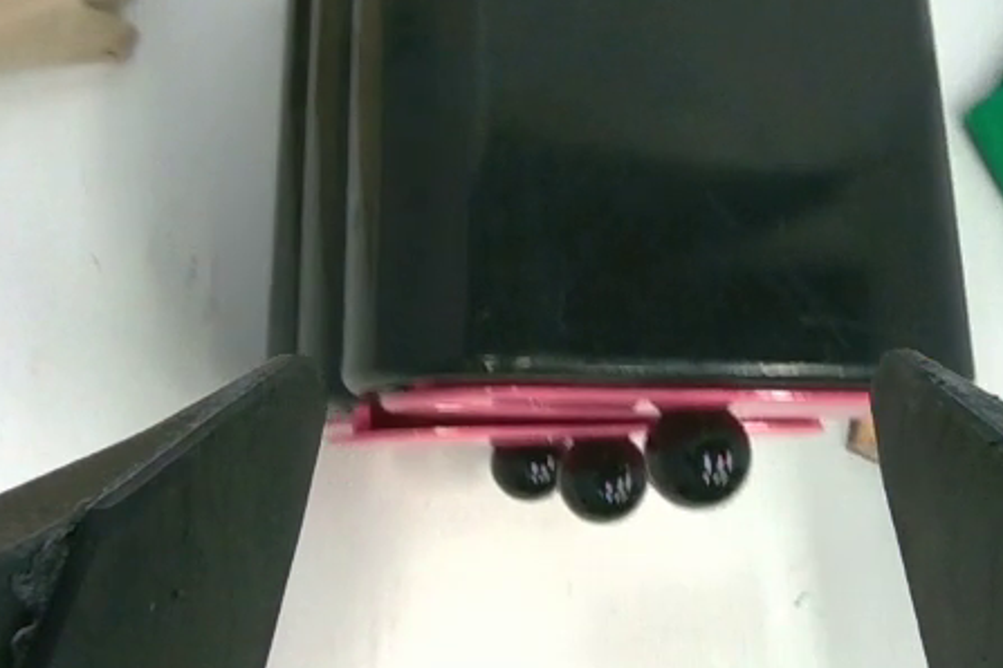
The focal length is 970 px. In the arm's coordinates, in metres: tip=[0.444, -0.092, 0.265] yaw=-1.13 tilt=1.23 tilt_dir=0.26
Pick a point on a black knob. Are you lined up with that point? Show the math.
Black knob: at (694, 440)
Going straight down, the gripper lands at: (299, 482)
Gap right in the picture ≈ 0.079 m
Gap up in the picture ≈ 0.004 m
Picture right, in the arm's axes = (cos(yaw), sin(yaw)) = (cos(-1.13), sin(-1.13)) = (0.427, -0.904)
Picture up, in the arm's axes = (-sin(yaw), cos(yaw)) = (0.904, 0.427)
Move = gap right · picture right + gap up · picture up = 0.079 · (0.427, -0.904) + 0.004 · (0.904, 0.427) = (0.037, -0.070) m
Target = tip + move = (0.444, -0.092) + (0.037, -0.070) = (0.481, -0.162) m
Distance to move = √(0.037² + (-0.070)²) = 0.079 m
Lined up (within 0.02 m)? 0.079 ≥ 0.02, so no
